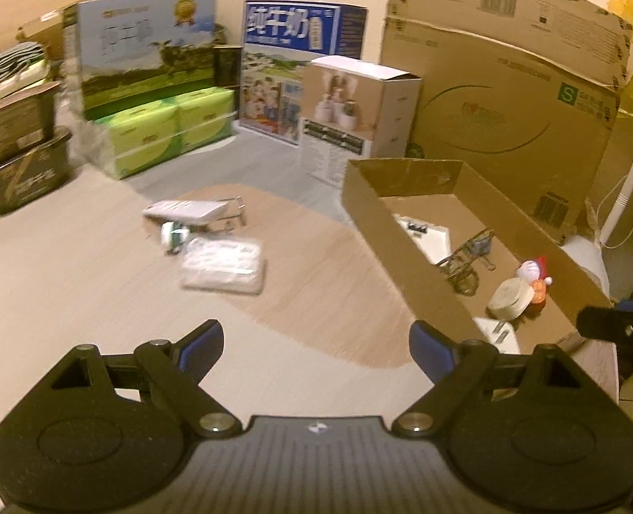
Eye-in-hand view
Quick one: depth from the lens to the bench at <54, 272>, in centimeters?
30.7 cm
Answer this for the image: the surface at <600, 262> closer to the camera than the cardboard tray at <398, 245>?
no
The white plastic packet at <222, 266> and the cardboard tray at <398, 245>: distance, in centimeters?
17.9 cm
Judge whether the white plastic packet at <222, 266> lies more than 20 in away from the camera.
no
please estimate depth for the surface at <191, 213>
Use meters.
0.340 m
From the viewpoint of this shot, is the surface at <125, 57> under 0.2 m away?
no
